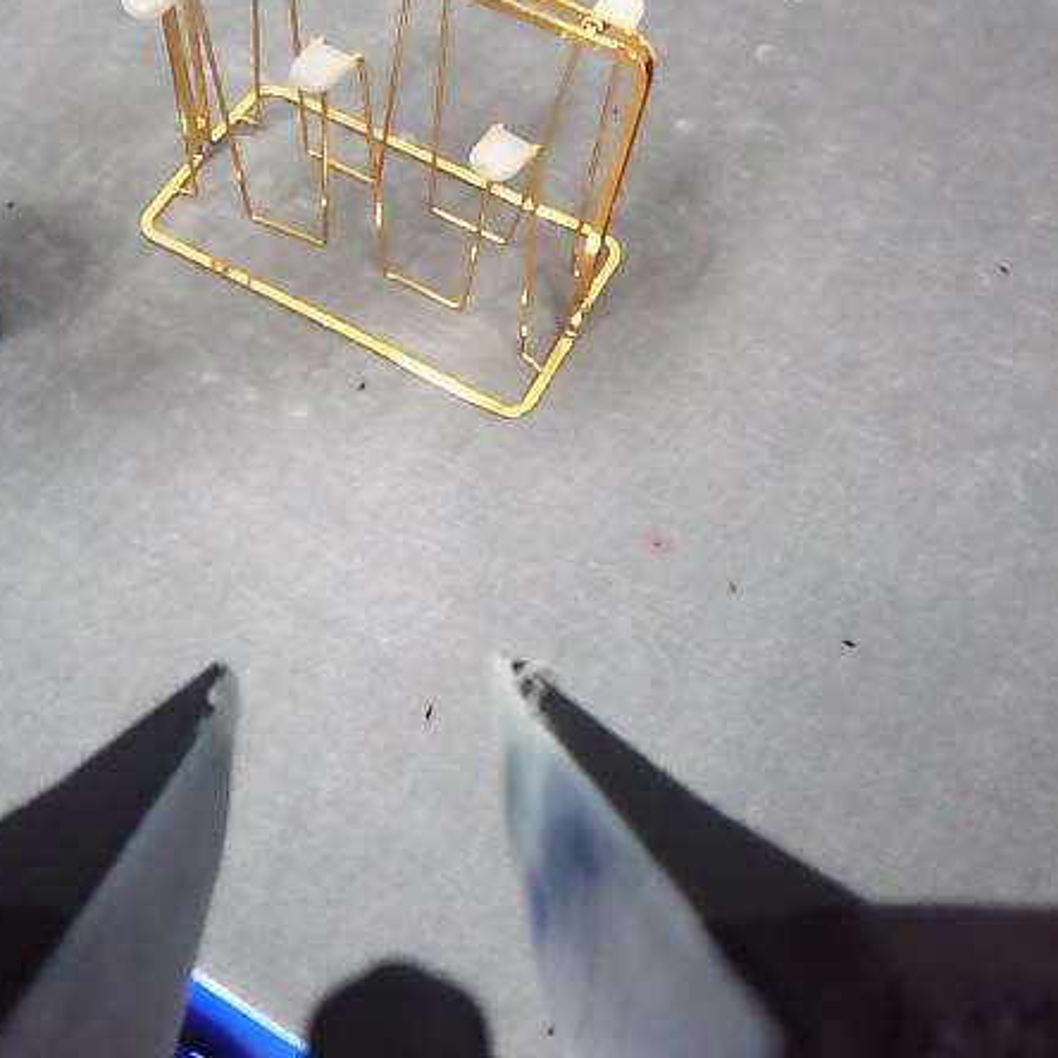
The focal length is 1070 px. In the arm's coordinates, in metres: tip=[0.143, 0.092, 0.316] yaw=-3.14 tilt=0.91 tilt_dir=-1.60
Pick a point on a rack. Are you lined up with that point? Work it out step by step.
Rack: at (568, 320)
Going straight down, the gripper lands at: (329, 981)
Gap right in the image: about 0.106 m
Gap up in the image: about 0.298 m
Image right, in the arm's axes = (cos(yaw), sin(yaw)) = (cos(-3.14), sin(-3.14)) = (-1.000, -0.002)
Image up, in the arm's axes = (-sin(yaw), cos(yaw)) = (0.002, -1.000)
Move = gap right * image right + gap up * image up = 0.106 * (-1.000, -0.002) + 0.298 * (0.002, -1.000) = (-0.105, -0.298) m
Target = tip + move = (0.143, 0.092) + (-0.105, -0.298) = (0.038, -0.206) m
Length of the move = sqrt((-0.105)^2 + (-0.298)^2) = 0.316 m
Lined up (within 0.02 m)? 0.316 >= 0.02, so no
